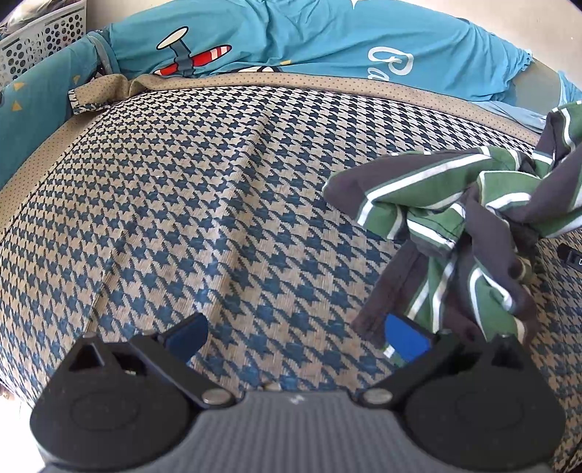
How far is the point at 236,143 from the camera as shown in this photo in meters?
0.299

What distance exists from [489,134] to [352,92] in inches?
9.39

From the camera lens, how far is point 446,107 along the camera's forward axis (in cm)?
36.5

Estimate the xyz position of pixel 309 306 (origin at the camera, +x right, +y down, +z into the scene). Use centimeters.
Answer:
(1.3, 4.9, 18.7)

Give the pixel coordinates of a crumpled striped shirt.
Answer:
(454, 218)

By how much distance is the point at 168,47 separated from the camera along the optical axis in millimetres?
397

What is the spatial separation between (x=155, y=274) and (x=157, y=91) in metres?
0.410

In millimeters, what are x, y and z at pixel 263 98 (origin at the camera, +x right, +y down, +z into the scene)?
(-41, -206, 367)

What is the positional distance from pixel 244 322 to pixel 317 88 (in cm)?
37.6

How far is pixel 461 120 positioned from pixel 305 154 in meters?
0.289

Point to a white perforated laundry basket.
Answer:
(41, 39)

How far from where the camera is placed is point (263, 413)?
54 millimetres

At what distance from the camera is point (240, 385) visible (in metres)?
0.151

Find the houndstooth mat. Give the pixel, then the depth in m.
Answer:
(217,200), 0.247 m

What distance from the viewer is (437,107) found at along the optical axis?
36.8cm

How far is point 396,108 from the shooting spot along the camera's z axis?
359 mm

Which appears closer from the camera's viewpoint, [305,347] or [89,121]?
[305,347]

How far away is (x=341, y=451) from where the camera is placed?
4.1cm

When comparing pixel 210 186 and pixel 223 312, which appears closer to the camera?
pixel 223 312
